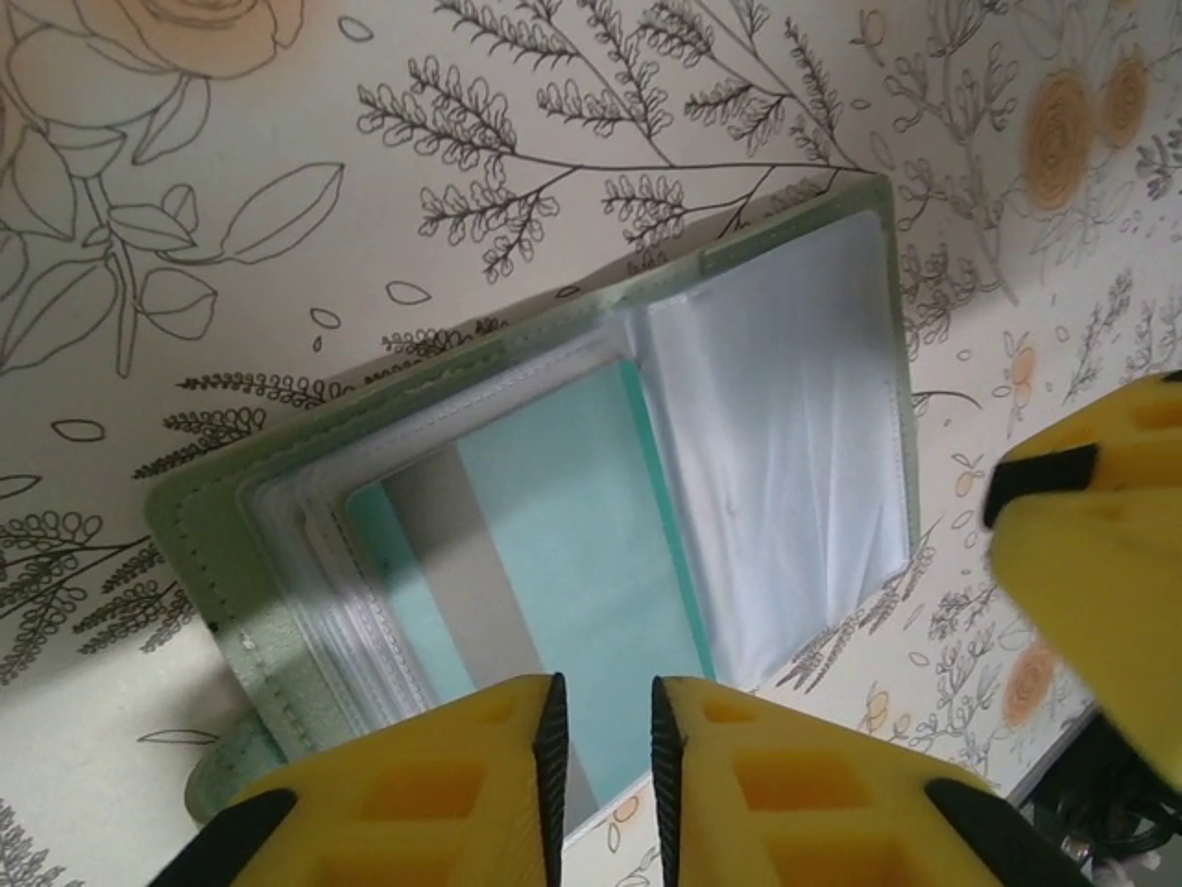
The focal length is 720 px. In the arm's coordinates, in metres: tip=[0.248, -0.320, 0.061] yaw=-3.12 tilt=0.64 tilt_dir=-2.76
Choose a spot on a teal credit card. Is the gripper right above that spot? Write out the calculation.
Teal credit card: at (573, 536)
Where the gripper would land: (484, 604)
Gap right in the picture: about 0.018 m
Gap up in the picture: about 0.009 m
Picture right, in the arm's axes = (cos(yaw), sin(yaw)) = (cos(-3.12), sin(-3.12)) = (-1.000, -0.022)
Picture up, in the arm's axes = (-sin(yaw), cos(yaw)) = (0.022, -1.000)
Move = gap right * picture right + gap up * picture up = 0.018 * (-1.000, -0.022) + 0.009 * (0.022, -1.000) = (-0.018, -0.009) m
Target = tip + move = (0.248, -0.320) + (-0.018, -0.009) = (0.230, -0.329) m
Length of the move = sqrt((-0.018)^2 + (-0.009)^2) = 0.02012 m
Lined up (within 0.02 m)? 0.02012 >= 0.02, so no
